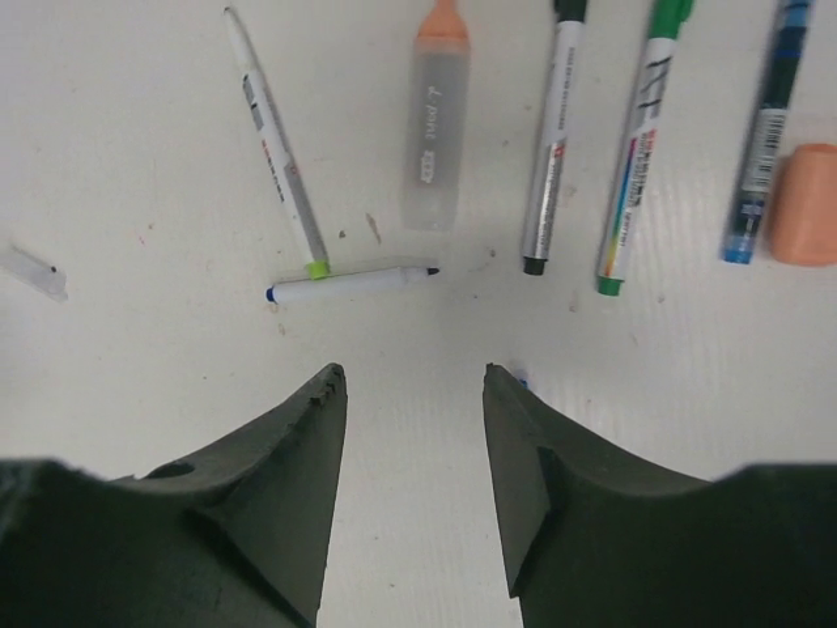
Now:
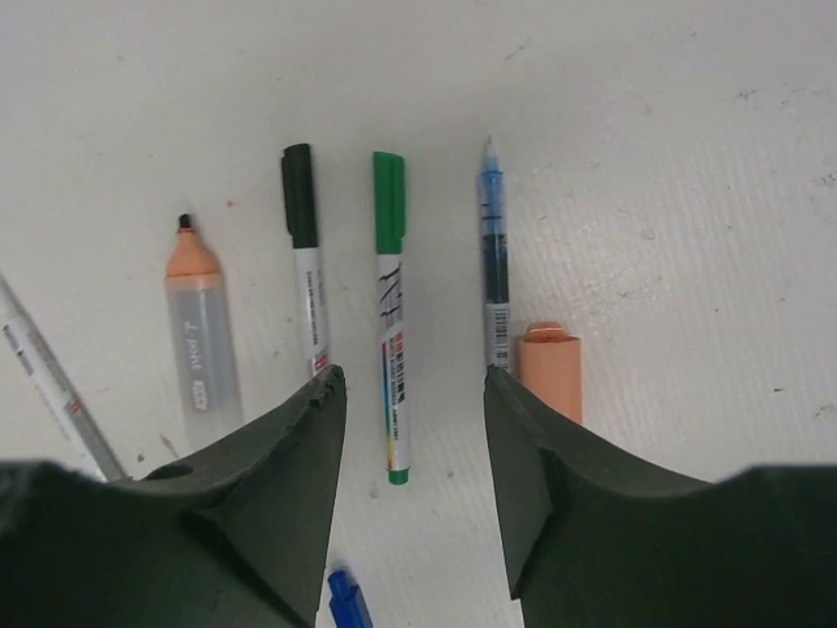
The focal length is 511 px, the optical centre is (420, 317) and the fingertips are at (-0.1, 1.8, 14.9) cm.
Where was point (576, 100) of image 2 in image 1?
out of view
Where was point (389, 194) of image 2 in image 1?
out of view
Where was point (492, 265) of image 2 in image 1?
[782, 64]
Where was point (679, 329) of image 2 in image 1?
out of view
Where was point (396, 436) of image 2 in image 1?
[623, 242]
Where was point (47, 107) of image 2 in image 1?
out of view
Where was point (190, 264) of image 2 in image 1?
[446, 24]
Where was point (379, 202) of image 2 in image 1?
out of view
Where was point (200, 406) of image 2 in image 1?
[425, 178]
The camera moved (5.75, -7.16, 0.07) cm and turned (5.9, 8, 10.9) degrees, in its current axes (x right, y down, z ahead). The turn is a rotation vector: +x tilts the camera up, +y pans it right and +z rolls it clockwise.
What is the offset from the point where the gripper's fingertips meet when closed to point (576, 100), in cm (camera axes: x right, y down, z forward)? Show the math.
Same point in image 1: out of view, so can't triangulate
Estimated depth ~ 20.0 cm
Right of the camera = (x - centre x) * depth / focal length = (576 - 420) * 20.0 / 511 = 6.1 cm
Down from the camera = (y - centre y) * depth / focal length = (100 - 317) * 20.0 / 511 = -8.5 cm
Offset = (right, down, depth) - fingertips = (6.1, -8.5, 20.0) - (-0.1, 1.8, 14.9) = (6.2, -10.3, 5.1) cm
If I closed now, would that point be between the fingertips? no
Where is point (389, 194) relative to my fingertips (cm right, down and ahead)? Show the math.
Same point in image 1: out of view, so can't triangulate
Estimated depth ~ 20.3 cm
Right of the camera = (x - centre x) * depth / focal length = (389 - 420) * 20.3 / 511 = -1.2 cm
Down from the camera = (y - centre y) * depth / focal length = (194 - 317) * 20.3 / 511 = -4.9 cm
Offset = (right, down, depth) - fingertips = (-1.2, -4.9, 20.3) - (-0.1, 1.8, 14.9) = (-1.1, -6.7, 5.4) cm
If I closed now, would that point be between the fingertips? no
